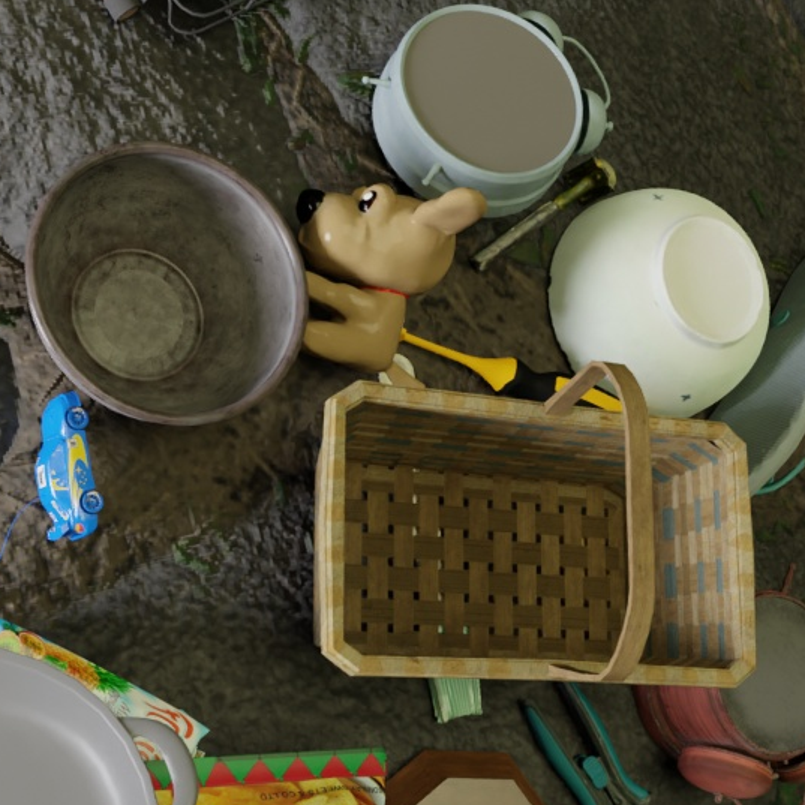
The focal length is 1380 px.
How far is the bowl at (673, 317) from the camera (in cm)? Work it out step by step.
Edges: (658, 188), (658, 416)
True span across the line of sight ≈ 14.5 cm
Span in pixels = 416 - 188 = 228 px
Depth = focal length * true span / span in pixels = 1380 * 14.5 / 228 = 87.8 cm
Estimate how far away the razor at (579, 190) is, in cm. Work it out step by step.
Edges: (481, 271), (612, 165)
True span across the line of sight ≈ 10.5 cm
Span in pixels = sqrt((612 - 481)^2 + (271 - 165)^2) = 169 px
Depth = focal length * true span / span in pixels = 1380 * 10.5 / 169 = 85.7 cm
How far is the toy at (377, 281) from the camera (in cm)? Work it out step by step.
Edges: (388, 183), (388, 381)
True span across the line of sight ≈ 10.9 cm
Span in pixels = 381 - 183 = 198 px
Depth = focal length * true span / span in pixels = 1380 * 10.9 / 198 = 76.0 cm
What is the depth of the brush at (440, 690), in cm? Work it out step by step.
Edges: (392, 360), (461, 717)
True span across the line of sight ≈ 21.3 cm
Span in pixels = sqrt((461 - 392)^2 + (717 - 360)^2) = 364 px
Depth = focal length * true span / span in pixels = 1380 * 21.3 / 364 = 80.8 cm
